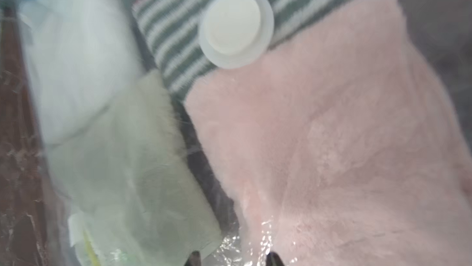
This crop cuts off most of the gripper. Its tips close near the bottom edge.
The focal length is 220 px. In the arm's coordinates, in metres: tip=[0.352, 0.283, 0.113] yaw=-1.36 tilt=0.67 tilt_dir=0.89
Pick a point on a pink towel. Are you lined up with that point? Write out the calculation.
Pink towel: at (349, 158)
Where the gripper would land if lowered straight down: (272, 221)
Offset right in the image ≈ 0.045 m
Offset up in the image ≈ 0.040 m
Image right, in the arm's axes = (cos(yaw), sin(yaw)) = (cos(-1.36), sin(-1.36)) = (0.209, -0.978)
Image up, in the arm's axes = (-sin(yaw), cos(yaw)) = (0.978, 0.209)
Move = offset right × image right + offset up × image up = 0.045 × (0.209, -0.978) + 0.040 × (0.978, 0.209) = (0.049, -0.036) m
New position = tip + move = (0.352, 0.283) + (0.049, -0.036) = (0.401, 0.247) m
Length of the move = √(0.049² + (-0.036)²) = 0.061 m
Lined up (within 0.02 m)? 0.061 ≥ 0.02, so no
